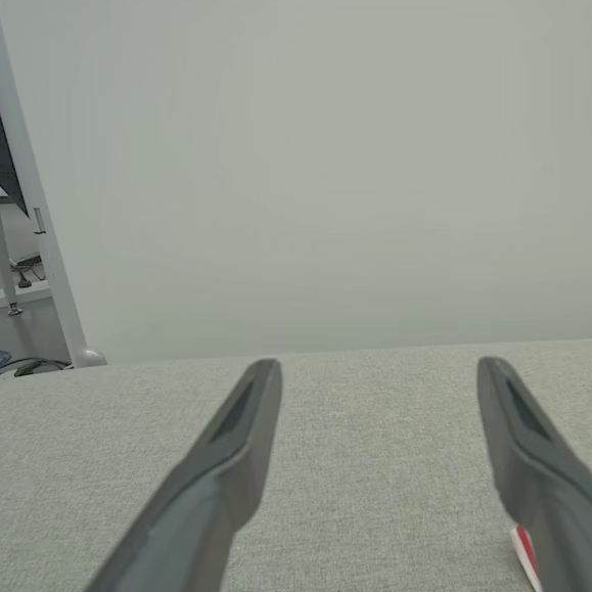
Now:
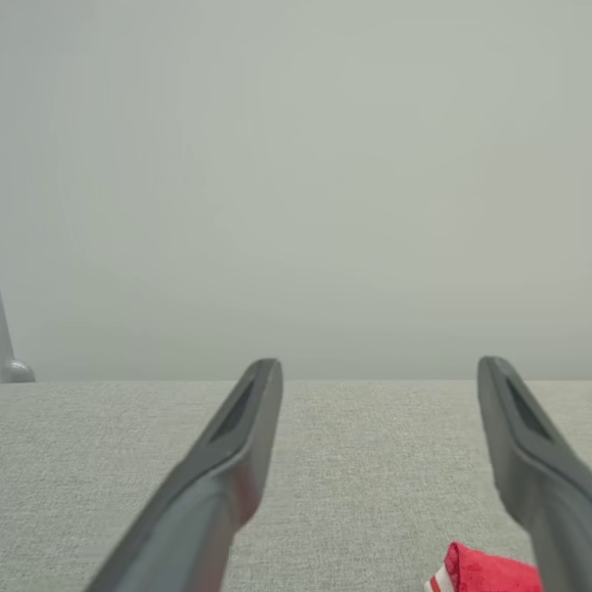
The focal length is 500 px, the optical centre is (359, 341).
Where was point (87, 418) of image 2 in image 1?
[165, 394]
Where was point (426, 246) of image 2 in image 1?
[477, 209]
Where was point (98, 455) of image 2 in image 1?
[180, 426]
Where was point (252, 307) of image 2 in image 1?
[305, 283]
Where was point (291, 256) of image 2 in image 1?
[342, 229]
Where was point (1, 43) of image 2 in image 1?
[51, 42]
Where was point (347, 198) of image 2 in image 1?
[394, 167]
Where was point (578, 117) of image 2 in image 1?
out of view
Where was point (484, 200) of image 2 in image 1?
[535, 157]
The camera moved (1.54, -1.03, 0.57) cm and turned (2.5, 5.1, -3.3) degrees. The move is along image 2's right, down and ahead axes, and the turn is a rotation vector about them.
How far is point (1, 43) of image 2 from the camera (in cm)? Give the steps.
In image 1: (51, 42)
Lens distortion: too large to triangulate
Estimated depth: about 54.9 cm
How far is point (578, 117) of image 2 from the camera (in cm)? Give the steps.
In image 1: out of view, so can't triangulate
Estimated depth: about 62.9 cm
